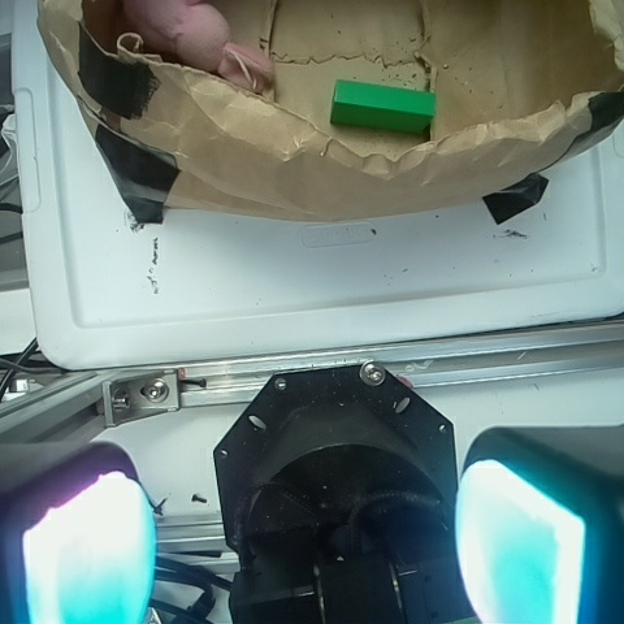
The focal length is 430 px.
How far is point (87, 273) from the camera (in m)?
0.283
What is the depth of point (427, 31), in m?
0.282
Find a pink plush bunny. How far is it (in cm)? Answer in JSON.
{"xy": [187, 29], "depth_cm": 24.2}
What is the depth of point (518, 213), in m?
0.278
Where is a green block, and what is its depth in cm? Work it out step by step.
Position in the image: (395, 109)
Edges: (333, 101), (434, 113)
Size in pixels = sqrt((434 - 333)**2 + (113 - 101)**2) = 102 px
Real size ~ 6.3 cm
Distance from the camera = focal length * real size / size in pixels = 430 * 6.3 / 102 = 26.6 cm
